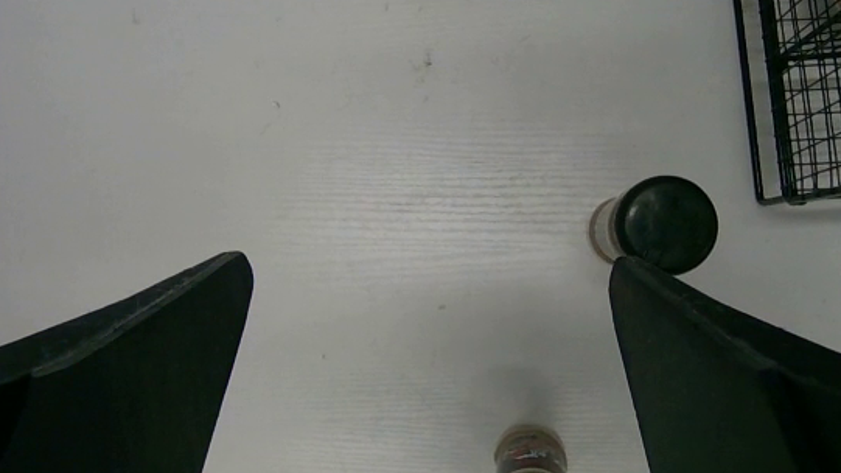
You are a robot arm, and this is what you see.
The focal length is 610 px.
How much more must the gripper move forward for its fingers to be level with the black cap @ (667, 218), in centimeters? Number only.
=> 6.7
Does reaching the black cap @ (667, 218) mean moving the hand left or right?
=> right
